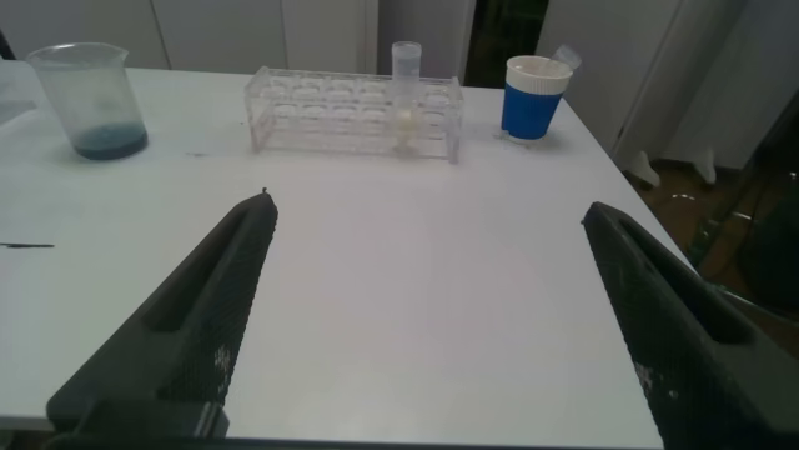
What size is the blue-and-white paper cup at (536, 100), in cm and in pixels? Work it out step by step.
Real span ≈ 10.2 cm
Endpoints: (533, 139), (540, 57)
Span in pixels = √((540 - 533)² + (139 - 57)²) = 82 px
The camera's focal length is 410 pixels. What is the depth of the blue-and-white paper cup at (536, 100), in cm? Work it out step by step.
Depth = focal length × real span / span in pixels = 410 × 10.2 / 82 = 51.0 cm
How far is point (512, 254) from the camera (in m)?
0.361
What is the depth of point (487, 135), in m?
0.532
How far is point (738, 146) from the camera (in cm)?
175.3
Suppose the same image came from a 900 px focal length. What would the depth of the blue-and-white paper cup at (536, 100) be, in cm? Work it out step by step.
Depth = focal length × real span / span in pixels = 900 × 10.2 / 82 = 112.0 cm
